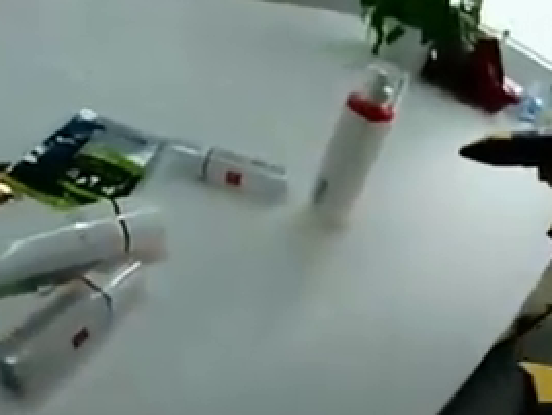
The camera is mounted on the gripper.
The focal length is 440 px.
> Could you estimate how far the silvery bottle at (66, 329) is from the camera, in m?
roughly 0.232 m
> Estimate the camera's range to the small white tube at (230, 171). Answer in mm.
roughly 427 mm
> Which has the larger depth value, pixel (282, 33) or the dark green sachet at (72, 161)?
pixel (282, 33)
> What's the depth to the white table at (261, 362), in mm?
roughly 287 mm
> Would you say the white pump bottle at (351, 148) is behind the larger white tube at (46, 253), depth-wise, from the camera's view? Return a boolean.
true
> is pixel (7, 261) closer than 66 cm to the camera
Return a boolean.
true
